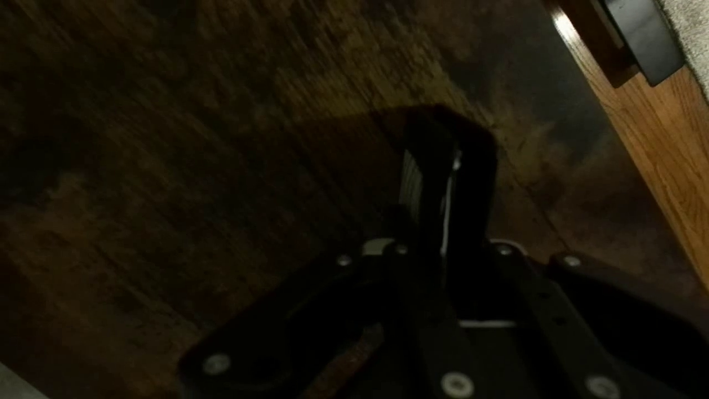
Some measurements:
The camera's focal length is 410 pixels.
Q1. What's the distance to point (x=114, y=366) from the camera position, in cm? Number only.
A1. 24.3

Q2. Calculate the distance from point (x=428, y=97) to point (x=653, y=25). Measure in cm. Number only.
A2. 92.7

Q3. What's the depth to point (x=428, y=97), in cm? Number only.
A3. 19.6

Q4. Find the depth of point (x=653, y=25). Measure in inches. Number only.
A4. 33.3

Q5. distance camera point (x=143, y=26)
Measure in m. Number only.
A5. 0.186

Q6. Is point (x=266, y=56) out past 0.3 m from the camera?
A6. no

